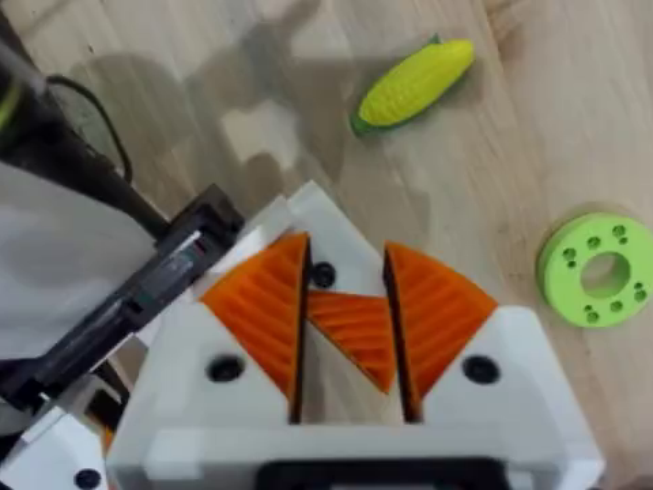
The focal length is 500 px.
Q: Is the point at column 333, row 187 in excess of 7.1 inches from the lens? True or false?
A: true
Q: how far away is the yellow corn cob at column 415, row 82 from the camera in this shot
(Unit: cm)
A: 31 centimeters
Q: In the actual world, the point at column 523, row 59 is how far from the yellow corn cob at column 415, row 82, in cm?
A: 8 centimeters
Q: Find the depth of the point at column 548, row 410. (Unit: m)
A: 0.11 meters
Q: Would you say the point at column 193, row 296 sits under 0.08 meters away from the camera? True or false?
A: false
